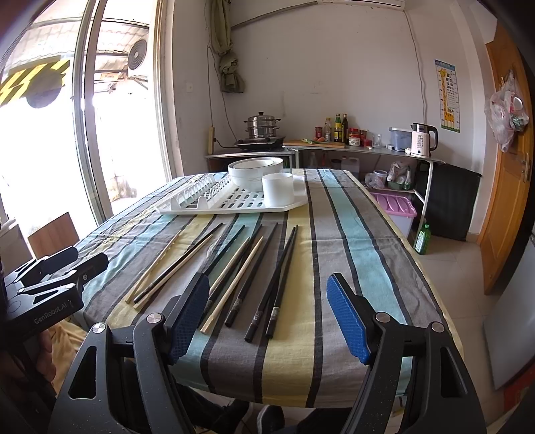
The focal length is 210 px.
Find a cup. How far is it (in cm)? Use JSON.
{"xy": [278, 194], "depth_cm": 42.6}
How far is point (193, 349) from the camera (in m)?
0.165
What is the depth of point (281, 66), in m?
1.474
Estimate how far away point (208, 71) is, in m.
1.349
